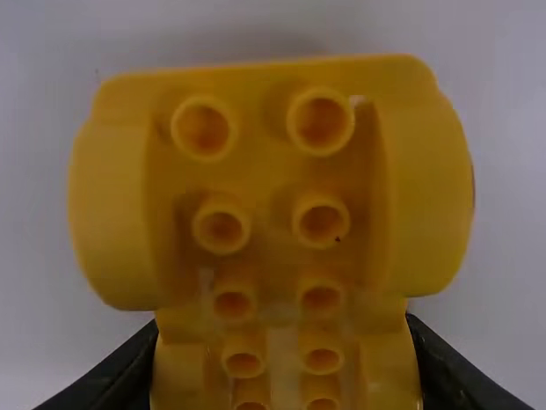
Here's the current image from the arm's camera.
Would the point at (385, 227) be more than 3.5 centimeters from the camera in this shot? Format: JSON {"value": true}
Please report the distance between the lens and the point at (268, 346). Answer in centimeters. A rough figure will do. Format: JSON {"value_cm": 7}
what is distance of the point at (47, 219) to the camera
Answer in centimeters. A rough figure will do. Format: JSON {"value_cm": 9}
The point at (267, 215) closer than 3 centimeters to the lens? Format: JSON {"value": false}
What is the distance between the camera and the point at (390, 365) in centimeters? A rough figure will do. Format: JSON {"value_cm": 6}
